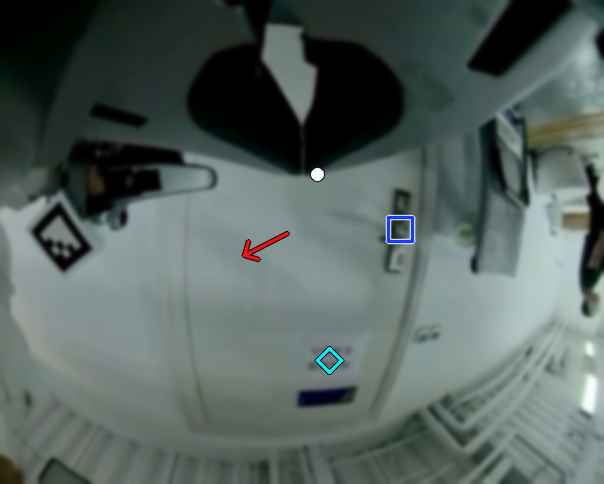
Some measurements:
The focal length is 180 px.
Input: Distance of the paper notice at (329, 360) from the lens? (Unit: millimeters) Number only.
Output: 629
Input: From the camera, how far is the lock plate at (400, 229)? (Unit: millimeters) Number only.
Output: 633
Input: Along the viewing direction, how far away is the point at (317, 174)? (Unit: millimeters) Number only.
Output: 591
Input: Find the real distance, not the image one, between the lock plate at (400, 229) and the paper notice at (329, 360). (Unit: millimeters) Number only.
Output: 606
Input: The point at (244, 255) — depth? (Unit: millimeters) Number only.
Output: 570
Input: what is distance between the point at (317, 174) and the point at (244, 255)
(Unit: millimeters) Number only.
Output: 365
